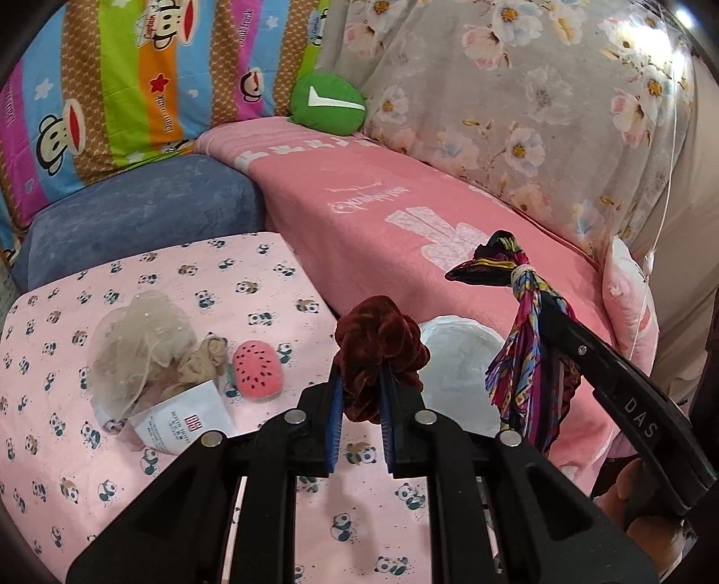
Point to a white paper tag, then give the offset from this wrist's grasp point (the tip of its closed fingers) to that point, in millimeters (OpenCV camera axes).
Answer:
[188, 422], offset (-176, 100, 91)

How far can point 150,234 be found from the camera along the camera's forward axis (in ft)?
1.642

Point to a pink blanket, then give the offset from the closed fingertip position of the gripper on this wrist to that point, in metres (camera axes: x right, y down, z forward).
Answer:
(404, 215), offset (0.102, -0.211, 0.488)

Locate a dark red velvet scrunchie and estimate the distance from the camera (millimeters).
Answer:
(380, 346), 115 millimeters

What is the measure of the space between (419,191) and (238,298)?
1.987 feet

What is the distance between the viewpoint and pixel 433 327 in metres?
0.411

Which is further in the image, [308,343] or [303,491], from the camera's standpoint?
[308,343]

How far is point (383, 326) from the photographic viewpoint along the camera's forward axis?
0.117m

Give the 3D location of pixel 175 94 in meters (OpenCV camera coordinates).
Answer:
(-0.600, -0.641, 0.571)

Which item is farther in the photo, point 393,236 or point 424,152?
point 424,152

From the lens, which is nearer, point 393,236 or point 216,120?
point 393,236

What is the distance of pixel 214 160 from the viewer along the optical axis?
2.520 ft

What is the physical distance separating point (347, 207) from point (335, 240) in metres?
0.077

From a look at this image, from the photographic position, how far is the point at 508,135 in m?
0.769

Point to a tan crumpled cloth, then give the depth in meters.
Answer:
[202,359], 0.266 meters

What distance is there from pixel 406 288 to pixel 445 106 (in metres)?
0.816

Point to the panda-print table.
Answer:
(123, 499)

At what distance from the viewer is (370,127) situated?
111.7 cm

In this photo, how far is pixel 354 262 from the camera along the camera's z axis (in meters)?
0.572

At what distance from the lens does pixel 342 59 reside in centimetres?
93.6

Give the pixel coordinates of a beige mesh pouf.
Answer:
[134, 346]

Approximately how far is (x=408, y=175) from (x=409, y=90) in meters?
0.427

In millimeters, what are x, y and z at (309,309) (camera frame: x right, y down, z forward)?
(-77, 26, 413)
